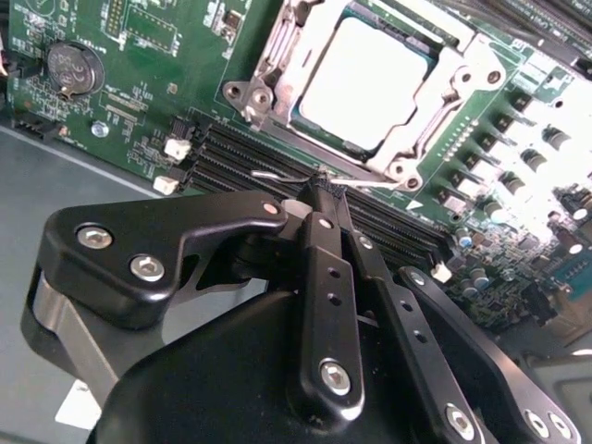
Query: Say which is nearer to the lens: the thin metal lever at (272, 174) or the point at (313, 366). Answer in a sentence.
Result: Of the thin metal lever at (272, 174) and the point at (313, 366), the lower depth value goes to the point at (313, 366).
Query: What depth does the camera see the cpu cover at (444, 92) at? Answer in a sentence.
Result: The depth of the cpu cover at (444, 92) is 151 mm.
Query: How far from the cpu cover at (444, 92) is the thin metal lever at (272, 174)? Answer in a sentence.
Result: The thin metal lever at (272, 174) and the cpu cover at (444, 92) sit about 84 mm from each other.
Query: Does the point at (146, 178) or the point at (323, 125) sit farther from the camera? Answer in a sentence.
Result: From the camera's viewpoint, the farther of the point at (146, 178) and the point at (323, 125) is the point at (146, 178).
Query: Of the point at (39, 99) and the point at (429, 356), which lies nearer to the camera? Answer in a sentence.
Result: Depth-wise, of the point at (39, 99) and the point at (429, 356), the nearer is the point at (429, 356).
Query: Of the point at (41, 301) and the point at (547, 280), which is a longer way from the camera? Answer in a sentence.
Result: Of the point at (41, 301) and the point at (547, 280), the camera is farther from the point at (547, 280).
